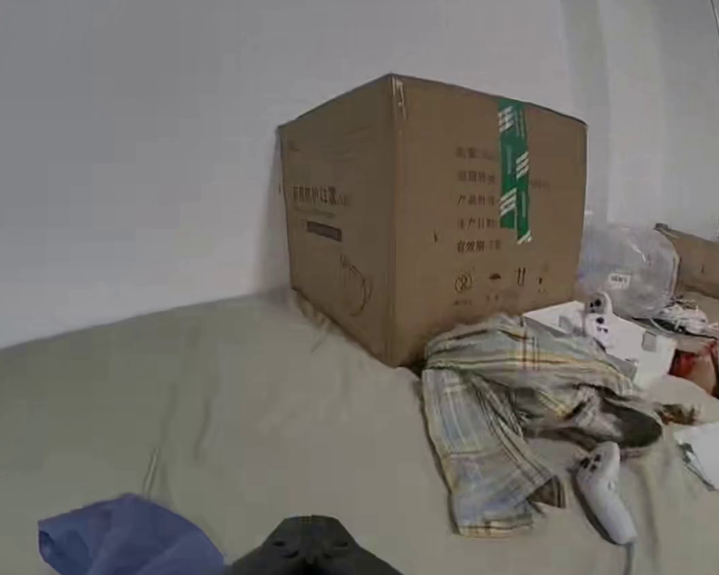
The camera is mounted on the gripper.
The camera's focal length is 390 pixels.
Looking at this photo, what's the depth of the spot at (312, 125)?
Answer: The spot at (312, 125) is at a depth of 0.856 meters.
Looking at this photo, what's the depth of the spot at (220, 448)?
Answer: The spot at (220, 448) is at a depth of 0.445 meters.
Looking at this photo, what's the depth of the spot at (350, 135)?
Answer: The spot at (350, 135) is at a depth of 0.706 meters.
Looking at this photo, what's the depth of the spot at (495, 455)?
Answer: The spot at (495, 455) is at a depth of 0.401 meters.
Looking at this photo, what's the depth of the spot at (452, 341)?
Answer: The spot at (452, 341) is at a depth of 0.602 meters.
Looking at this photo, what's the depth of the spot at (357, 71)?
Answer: The spot at (357, 71) is at a depth of 1.119 meters.
